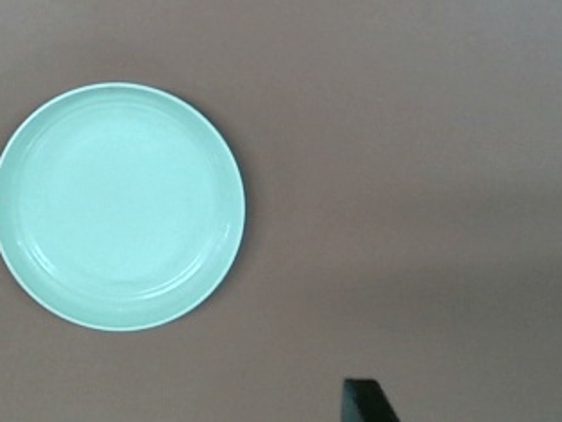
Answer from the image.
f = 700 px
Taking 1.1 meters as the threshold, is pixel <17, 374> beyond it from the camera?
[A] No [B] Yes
A
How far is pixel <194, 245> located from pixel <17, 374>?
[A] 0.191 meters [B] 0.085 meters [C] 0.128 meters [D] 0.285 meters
A
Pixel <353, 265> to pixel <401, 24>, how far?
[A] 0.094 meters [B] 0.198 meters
B
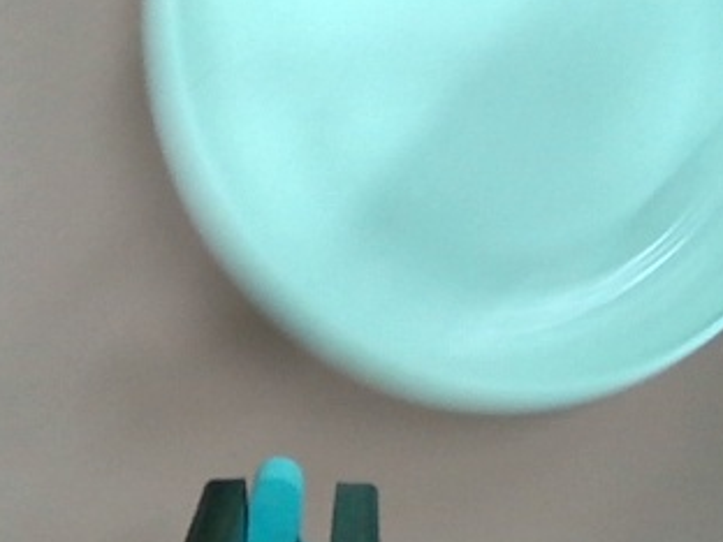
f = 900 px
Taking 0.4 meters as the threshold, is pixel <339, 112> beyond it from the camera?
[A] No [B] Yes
A
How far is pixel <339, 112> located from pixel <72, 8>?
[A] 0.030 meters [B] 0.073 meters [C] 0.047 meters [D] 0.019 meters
B
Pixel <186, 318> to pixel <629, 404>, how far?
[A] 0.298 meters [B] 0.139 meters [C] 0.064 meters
B
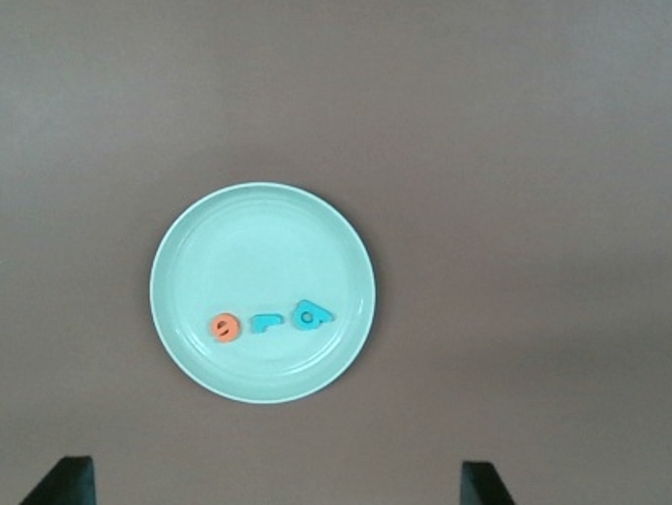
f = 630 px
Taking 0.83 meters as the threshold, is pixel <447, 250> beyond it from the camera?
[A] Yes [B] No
B
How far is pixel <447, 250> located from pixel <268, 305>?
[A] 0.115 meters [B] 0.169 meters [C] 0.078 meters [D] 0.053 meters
B
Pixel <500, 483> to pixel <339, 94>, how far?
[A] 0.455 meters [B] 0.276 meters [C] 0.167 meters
A
